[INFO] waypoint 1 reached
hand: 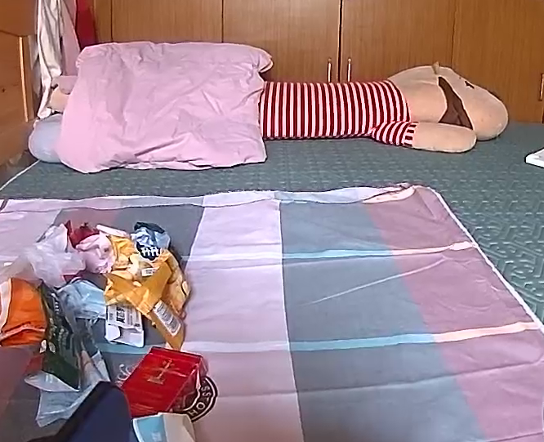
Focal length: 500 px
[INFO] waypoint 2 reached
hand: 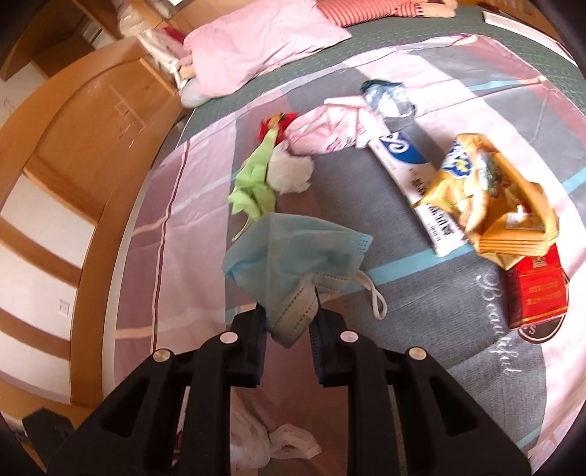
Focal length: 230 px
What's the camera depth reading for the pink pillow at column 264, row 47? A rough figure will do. Somewhere near 0.5 m.
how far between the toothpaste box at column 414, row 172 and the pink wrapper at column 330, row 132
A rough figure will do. Around 0.1 m, point to point.
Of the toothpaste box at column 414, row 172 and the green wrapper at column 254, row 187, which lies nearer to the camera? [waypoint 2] The toothpaste box is closer to the camera.
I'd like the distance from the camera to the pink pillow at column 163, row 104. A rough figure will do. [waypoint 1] I'd estimate 1.1 m.
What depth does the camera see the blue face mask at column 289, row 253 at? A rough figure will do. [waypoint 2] 0.1 m.
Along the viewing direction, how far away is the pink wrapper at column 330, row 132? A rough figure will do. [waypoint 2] Close to 0.2 m.
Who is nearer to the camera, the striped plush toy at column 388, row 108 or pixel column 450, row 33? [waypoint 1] The striped plush toy at column 388, row 108 is in front.
